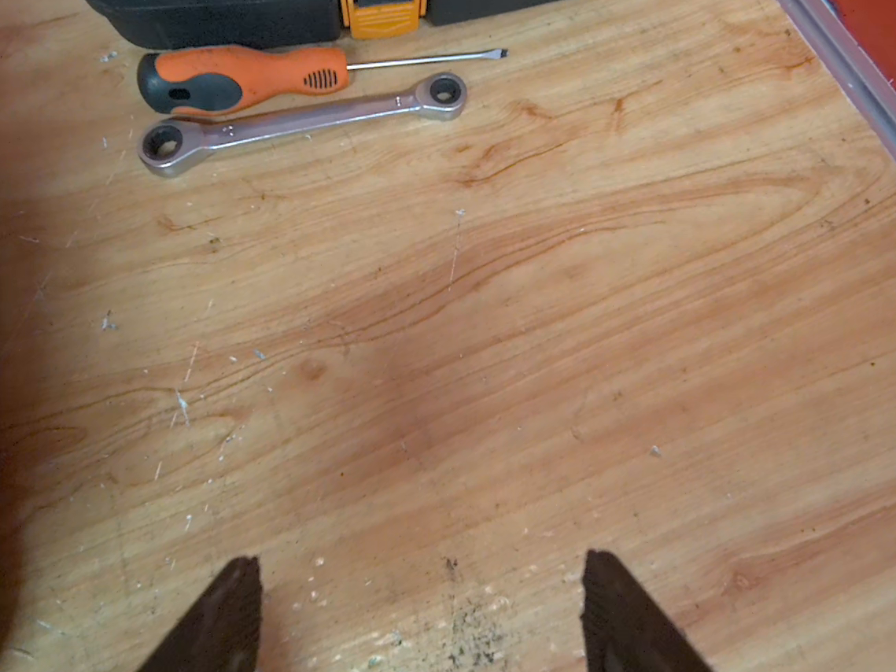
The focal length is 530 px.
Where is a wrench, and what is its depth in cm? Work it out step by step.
Location: (175, 142)
Edge pixels: (139, 153), (464, 87)
Apparent size = √((464 − 139)² + (153 − 87)²) = 332 px
Physical size ≈ 14.0 cm
Distance from the camera = focal length × physical size ÷ apparent size = 530 × 14.0 ÷ 332 = 22.3 cm
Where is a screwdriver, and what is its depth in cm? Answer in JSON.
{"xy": [217, 80], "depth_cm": 21.3}
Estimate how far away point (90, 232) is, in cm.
21.4
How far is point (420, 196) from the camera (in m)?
0.222
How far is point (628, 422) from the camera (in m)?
0.192
